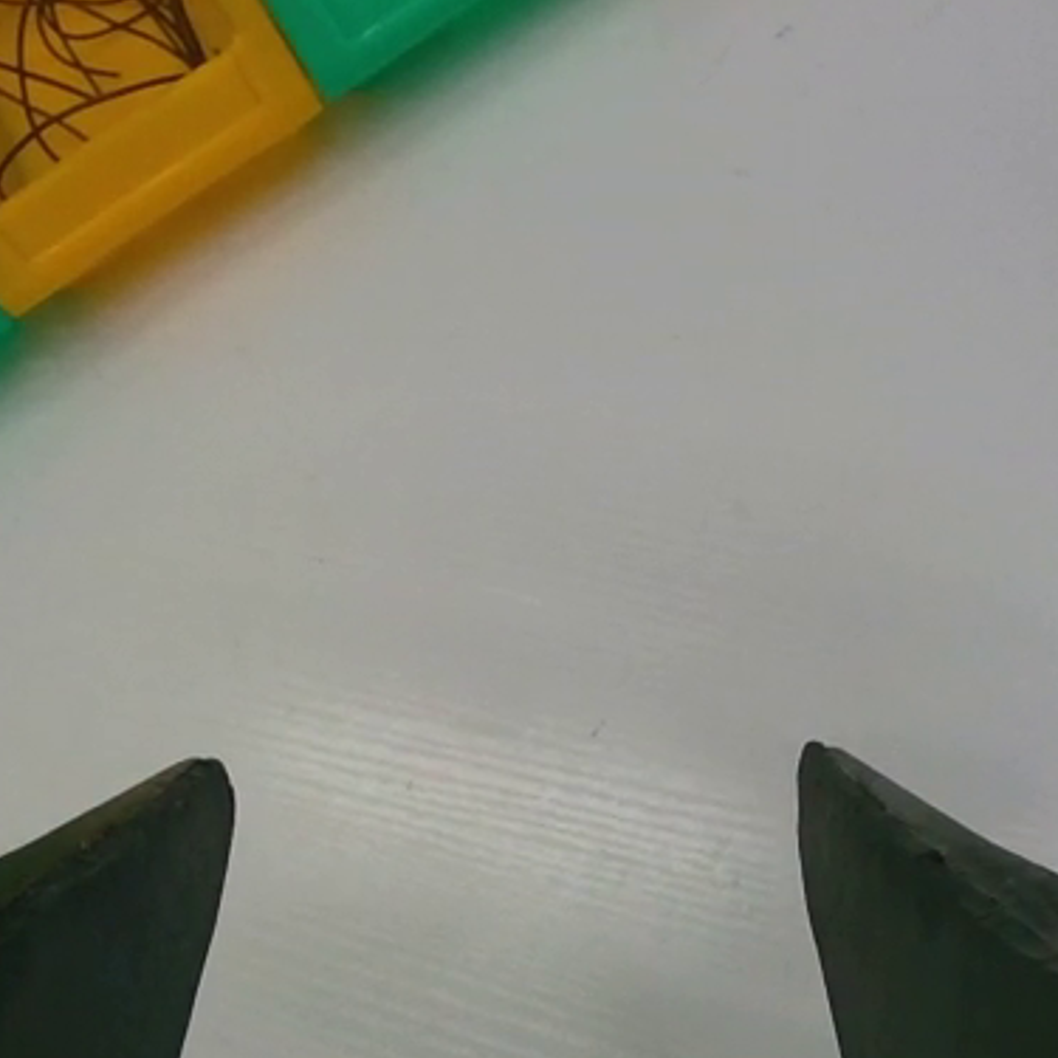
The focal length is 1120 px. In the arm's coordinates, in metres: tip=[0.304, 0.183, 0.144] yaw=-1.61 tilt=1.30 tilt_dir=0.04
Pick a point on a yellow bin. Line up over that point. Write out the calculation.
Yellow bin: at (125, 187)
Spot straight below the gripper: (692, 919)
Gap right in the image: about -0.150 m
Gap up in the image: about 0.220 m
Image right, in the arm's axes = (cos(yaw), sin(yaw)) = (cos(-1.61), sin(-1.61)) = (-0.039, -0.999)
Image up, in the arm's axes = (-sin(yaw), cos(yaw)) = (0.999, -0.039)
Move = gap right * image right + gap up * image up = -0.150 * (-0.039, -0.999) + 0.220 * (0.999, -0.039) = (0.226, 0.141) m
Goal = tip + move = (0.304, 0.183) + (0.226, 0.141) = (0.530, 0.324) m
Length of the move = sqrt(0.226^2 + 0.141^2) = 0.266 m
Lined up before moving (within 0.02 m)? 0.266 >= 0.02, so no
